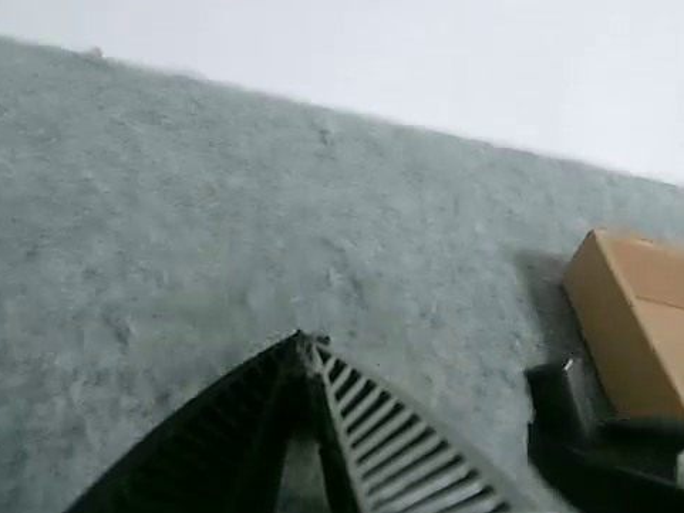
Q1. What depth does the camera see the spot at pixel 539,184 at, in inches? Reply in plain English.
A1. The spot at pixel 539,184 has a depth from the camera of 19.1 in.

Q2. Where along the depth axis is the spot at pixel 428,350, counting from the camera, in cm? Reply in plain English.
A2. Relative to the camera, the spot at pixel 428,350 sits at a depth of 30.2 cm.

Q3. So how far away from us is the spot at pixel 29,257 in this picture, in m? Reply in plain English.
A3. Along the camera's viewing axis, the spot at pixel 29,257 is 0.267 m out.

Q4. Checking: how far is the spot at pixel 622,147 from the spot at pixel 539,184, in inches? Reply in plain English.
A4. From the spot at pixel 622,147 to the spot at pixel 539,184 it is 4.4 in.

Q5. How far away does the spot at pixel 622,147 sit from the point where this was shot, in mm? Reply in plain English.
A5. The distance between the lens and the spot at pixel 622,147 is 544 mm.

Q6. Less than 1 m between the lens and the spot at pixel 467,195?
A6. Yep

